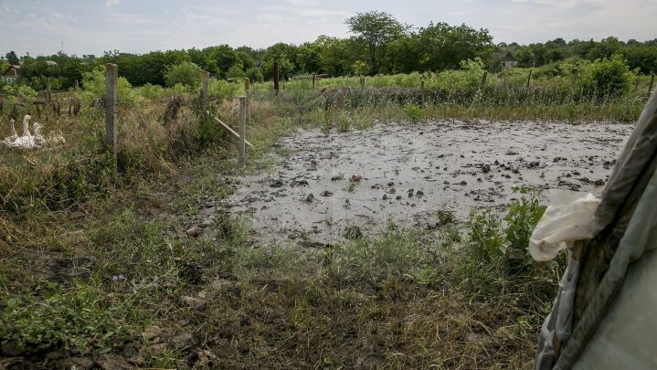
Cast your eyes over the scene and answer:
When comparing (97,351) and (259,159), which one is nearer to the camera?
(97,351)

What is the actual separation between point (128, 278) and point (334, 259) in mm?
1640

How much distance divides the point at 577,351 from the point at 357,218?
3580 millimetres

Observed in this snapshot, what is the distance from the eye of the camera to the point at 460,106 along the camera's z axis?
1348cm

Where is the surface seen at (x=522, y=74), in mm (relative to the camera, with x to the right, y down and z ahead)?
(9768, -5574, 21443)

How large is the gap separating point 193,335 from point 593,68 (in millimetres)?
15972

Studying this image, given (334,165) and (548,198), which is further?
(334,165)

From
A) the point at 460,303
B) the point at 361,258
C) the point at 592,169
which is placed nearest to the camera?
the point at 460,303

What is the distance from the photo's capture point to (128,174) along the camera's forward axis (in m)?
5.58

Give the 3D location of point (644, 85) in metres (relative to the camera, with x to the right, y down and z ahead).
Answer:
(19.15, -6.03, 25.74)

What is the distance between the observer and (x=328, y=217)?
15.8 ft

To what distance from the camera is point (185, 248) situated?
3828 mm

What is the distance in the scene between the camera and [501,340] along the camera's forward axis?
2702mm

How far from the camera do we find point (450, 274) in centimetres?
337

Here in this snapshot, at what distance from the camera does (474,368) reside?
2.45 metres

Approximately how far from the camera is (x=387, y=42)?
47.5 meters

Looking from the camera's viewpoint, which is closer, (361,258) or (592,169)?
(361,258)

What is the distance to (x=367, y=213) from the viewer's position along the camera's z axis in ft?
16.2

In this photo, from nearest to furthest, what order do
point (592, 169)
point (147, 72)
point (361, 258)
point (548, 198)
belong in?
point (361, 258) < point (548, 198) < point (592, 169) < point (147, 72)

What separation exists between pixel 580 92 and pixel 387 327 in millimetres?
14668

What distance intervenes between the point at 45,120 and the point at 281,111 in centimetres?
711

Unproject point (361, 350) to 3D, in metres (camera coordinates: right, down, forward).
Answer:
(0.20, 1.03, 2.64)

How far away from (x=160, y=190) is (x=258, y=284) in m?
2.86
